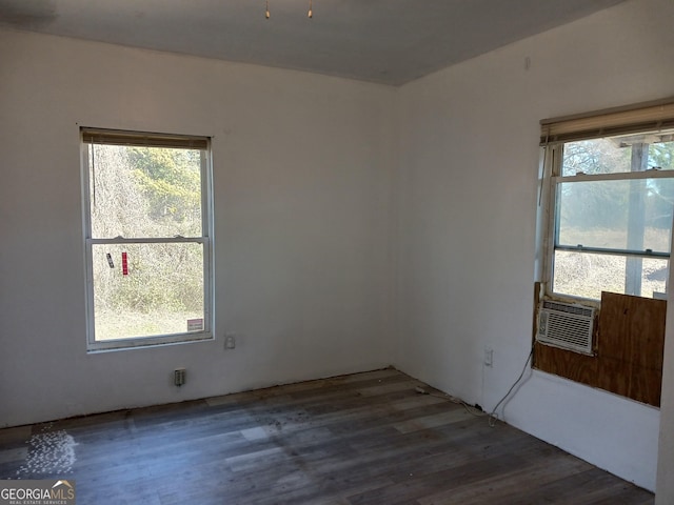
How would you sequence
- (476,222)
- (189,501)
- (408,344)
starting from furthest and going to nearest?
(408,344), (476,222), (189,501)

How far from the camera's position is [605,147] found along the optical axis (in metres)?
2.82

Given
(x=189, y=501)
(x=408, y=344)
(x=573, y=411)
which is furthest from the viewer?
(x=408, y=344)

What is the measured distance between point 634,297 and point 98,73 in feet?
12.2

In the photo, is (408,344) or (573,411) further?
(408,344)

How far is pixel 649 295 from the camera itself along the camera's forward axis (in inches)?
104

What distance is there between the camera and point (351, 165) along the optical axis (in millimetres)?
4340

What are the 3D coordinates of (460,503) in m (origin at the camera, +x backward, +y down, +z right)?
(-2.46, 1.30, 0.64)

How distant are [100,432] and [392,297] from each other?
267 cm

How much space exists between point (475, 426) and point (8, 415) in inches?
127

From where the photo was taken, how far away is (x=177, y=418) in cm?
344

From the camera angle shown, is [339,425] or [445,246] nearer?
[339,425]

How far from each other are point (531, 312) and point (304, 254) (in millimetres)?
1899

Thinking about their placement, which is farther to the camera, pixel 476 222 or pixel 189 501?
pixel 476 222

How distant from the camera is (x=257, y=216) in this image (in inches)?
155

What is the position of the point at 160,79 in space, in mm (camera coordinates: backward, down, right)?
(-3533, -1285, -1309)

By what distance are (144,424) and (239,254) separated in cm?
143

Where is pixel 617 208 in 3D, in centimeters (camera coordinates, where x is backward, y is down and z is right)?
(-278, -26, 164)

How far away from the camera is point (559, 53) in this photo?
299cm

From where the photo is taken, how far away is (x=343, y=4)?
271 cm

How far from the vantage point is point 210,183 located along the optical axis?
3.78 meters

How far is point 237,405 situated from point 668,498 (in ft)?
9.01

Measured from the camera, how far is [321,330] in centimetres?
430
